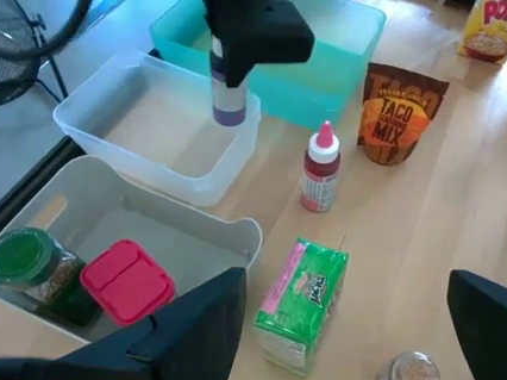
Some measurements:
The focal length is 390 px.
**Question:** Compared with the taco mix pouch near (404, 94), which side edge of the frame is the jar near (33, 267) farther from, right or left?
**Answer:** right

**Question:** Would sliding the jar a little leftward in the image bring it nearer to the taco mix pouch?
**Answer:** no

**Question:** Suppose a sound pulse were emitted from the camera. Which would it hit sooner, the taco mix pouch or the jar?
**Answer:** the jar

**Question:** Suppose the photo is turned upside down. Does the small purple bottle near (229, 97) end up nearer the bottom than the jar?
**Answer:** yes

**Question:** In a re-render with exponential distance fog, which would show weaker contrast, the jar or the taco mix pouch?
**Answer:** the taco mix pouch

